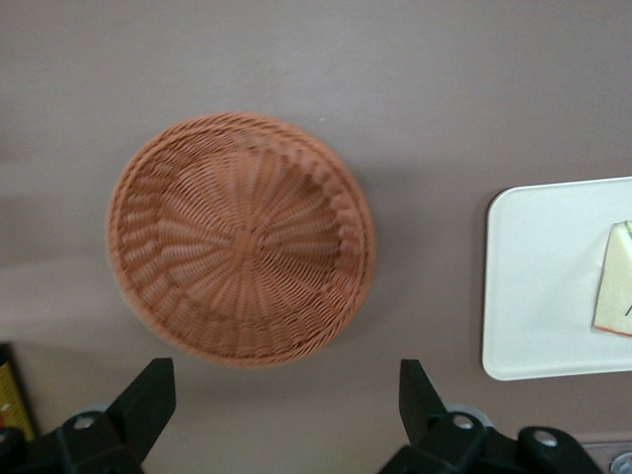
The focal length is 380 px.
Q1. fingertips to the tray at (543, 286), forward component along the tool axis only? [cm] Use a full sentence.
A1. Counting only the direction the gripper points, the tray at (543, 286) is ahead of the jaw tips by 31.4cm.

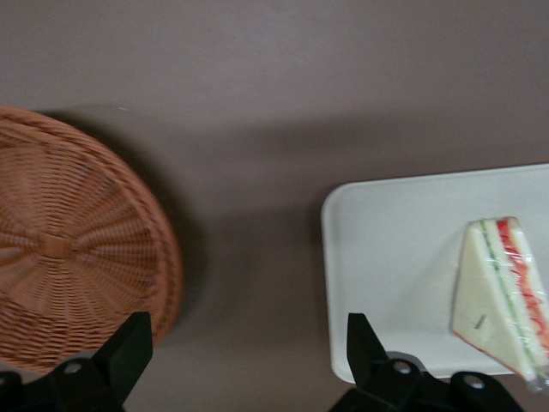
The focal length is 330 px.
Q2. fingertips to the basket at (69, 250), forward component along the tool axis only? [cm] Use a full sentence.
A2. Counting only the direction the gripper points, the basket at (69, 250) is ahead of the jaw tips by 19.8cm.

